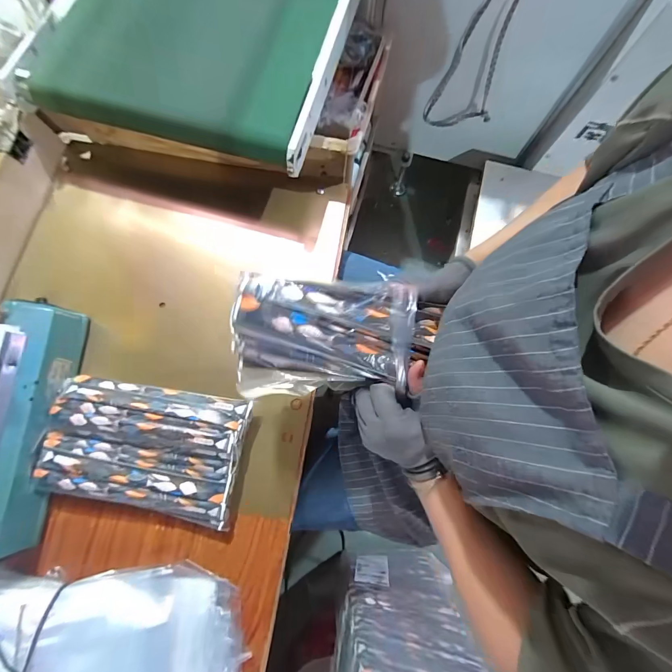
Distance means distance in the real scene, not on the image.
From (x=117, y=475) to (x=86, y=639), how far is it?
171mm

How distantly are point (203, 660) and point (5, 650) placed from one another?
0.206 meters

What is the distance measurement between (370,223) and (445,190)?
335 millimetres

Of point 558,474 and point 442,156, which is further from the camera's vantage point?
point 442,156

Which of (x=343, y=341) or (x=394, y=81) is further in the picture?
(x=394, y=81)

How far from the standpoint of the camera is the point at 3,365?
38.4 cm

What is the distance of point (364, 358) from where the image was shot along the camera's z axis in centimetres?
32.0

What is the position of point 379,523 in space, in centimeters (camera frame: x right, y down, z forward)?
(6.3, 26.8, 45.8)

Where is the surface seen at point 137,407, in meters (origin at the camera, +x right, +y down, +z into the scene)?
(-0.256, 0.092, 0.412)

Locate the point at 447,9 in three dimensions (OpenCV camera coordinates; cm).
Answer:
(22.7, -66.7, 65.6)

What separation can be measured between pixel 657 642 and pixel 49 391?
0.585 metres

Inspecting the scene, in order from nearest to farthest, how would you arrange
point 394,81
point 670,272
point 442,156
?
1. point 670,272
2. point 394,81
3. point 442,156

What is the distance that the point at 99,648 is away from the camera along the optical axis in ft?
1.165

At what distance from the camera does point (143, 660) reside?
1.167 ft

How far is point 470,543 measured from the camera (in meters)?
0.294

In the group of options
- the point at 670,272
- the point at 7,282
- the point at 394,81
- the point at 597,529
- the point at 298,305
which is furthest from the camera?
the point at 394,81

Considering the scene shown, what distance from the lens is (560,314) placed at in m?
0.191

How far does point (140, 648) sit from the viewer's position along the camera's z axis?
0.360 metres

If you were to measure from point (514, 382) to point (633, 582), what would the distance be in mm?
110

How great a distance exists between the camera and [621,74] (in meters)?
0.633

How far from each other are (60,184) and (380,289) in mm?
573

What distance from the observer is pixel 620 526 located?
0.150m

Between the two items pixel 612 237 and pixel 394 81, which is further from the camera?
pixel 394 81
